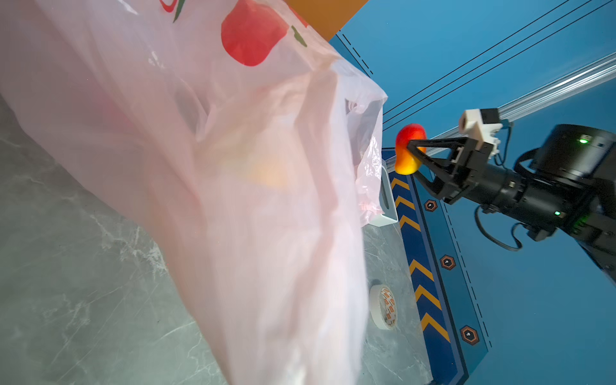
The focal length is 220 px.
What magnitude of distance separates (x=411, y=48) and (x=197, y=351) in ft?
2.40

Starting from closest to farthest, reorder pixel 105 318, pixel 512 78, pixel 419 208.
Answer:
pixel 105 318
pixel 512 78
pixel 419 208

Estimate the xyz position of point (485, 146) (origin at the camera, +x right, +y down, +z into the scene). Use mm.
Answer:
(259, -55, 302)

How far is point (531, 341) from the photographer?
564 millimetres

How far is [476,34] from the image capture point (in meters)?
0.54

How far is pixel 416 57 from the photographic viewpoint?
586 millimetres

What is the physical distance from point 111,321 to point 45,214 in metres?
0.11

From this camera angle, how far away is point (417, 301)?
2.500 ft

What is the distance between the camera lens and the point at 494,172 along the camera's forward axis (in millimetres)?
309

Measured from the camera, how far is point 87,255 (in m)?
0.21

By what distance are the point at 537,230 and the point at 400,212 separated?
61.2 cm

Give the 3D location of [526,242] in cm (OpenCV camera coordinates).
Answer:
(65.6, 14.5, 62.7)

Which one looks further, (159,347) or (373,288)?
(373,288)

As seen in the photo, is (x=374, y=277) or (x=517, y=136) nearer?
(x=374, y=277)

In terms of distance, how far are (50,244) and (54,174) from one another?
0.208 ft

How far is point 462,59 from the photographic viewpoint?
1.931 ft

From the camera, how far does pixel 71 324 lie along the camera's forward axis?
190 mm

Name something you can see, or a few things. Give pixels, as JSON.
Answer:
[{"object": "plastic bag", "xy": [233, 206]}]
